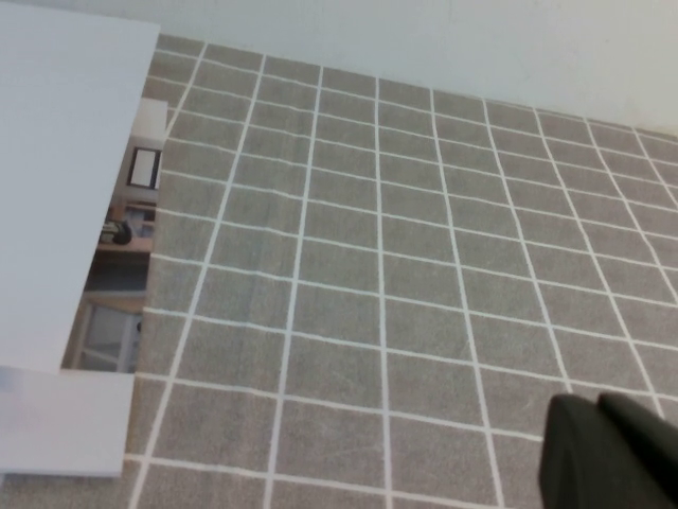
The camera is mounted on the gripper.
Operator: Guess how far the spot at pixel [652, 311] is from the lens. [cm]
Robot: about 39.7cm
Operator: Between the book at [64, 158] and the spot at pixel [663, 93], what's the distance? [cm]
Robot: about 50.3cm
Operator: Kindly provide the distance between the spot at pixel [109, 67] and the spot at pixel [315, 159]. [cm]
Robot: about 14.0cm
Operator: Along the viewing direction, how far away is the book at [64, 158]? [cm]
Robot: about 31.9cm
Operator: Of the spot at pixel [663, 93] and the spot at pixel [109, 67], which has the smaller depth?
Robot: the spot at pixel [109, 67]
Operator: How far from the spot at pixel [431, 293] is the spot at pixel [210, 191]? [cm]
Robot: about 14.5cm
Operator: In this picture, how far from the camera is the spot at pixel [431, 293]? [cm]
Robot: about 36.3cm
